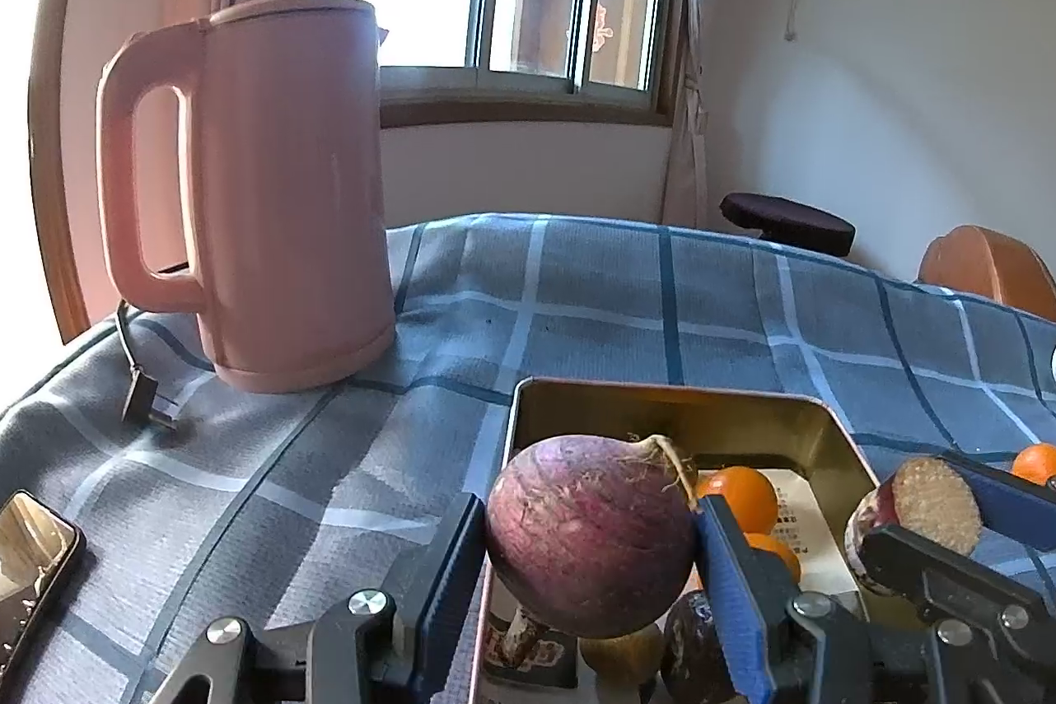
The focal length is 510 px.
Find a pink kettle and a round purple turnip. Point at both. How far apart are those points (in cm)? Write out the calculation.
Pink kettle: pixel (282, 193), depth: about 22.6 cm
Round purple turnip: pixel (593, 534), depth: about 9.6 cm
Offset across the image: about 20.9 cm
Depth offset = 22.6 - 9.6 = 13.0 cm
Distance = sqrt(offset across the image^2 + depth offset^2) = sqrt(20.9^2 + 13.0^2) = 24.6 cm
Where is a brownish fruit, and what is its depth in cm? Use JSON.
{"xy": [622, 650], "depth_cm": 13.7}
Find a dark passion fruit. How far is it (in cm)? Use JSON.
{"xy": [695, 645], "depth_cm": 13.4}
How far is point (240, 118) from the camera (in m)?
0.192
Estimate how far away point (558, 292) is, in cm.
37.1
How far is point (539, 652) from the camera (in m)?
0.152
